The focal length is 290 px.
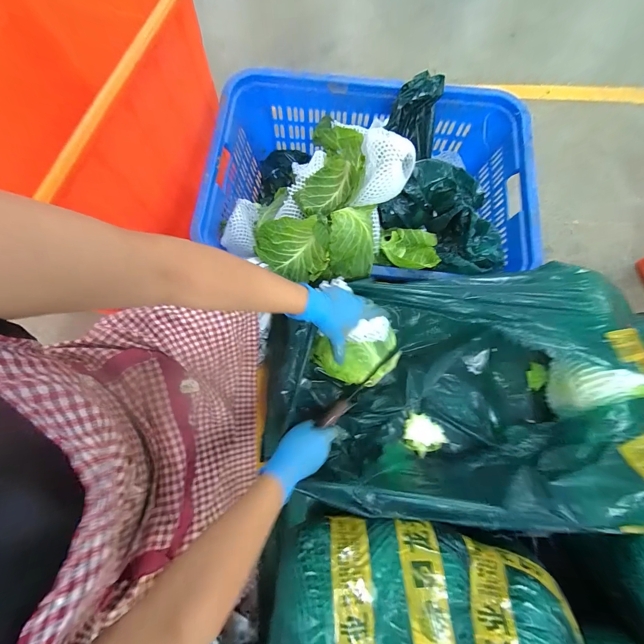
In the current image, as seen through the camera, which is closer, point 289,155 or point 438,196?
point 438,196

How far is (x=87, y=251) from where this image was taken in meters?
0.222

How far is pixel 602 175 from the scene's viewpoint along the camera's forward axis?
1141 mm

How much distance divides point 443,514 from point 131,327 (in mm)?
575

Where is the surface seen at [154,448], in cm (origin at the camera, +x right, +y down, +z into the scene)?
(-25.3, 19.1, 43.5)

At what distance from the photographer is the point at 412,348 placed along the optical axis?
58.3cm

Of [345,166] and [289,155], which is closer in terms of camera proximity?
[345,166]

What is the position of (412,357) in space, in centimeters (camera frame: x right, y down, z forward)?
(18.1, 7.1, 57.6)

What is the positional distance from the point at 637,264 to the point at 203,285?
59.24 inches

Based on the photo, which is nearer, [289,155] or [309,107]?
[309,107]

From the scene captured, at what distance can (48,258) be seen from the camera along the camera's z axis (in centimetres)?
19.8

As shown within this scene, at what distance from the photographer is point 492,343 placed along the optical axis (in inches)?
22.77

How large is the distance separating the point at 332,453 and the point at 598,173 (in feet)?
4.903

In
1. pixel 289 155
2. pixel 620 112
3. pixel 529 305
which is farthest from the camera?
pixel 620 112

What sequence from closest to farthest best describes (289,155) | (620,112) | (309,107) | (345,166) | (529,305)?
(529,305) < (345,166) < (309,107) < (289,155) < (620,112)

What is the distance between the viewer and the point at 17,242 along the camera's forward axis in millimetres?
180

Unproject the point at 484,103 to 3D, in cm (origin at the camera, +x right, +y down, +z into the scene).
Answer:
(42.2, -56.6, 74.7)

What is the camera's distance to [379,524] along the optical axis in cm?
45.3

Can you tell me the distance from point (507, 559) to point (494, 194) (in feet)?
2.725

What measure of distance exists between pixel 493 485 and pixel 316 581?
0.302 m

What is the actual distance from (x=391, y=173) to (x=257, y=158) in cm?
62.2

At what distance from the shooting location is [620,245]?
1.063m

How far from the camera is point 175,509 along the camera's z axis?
41.1 cm
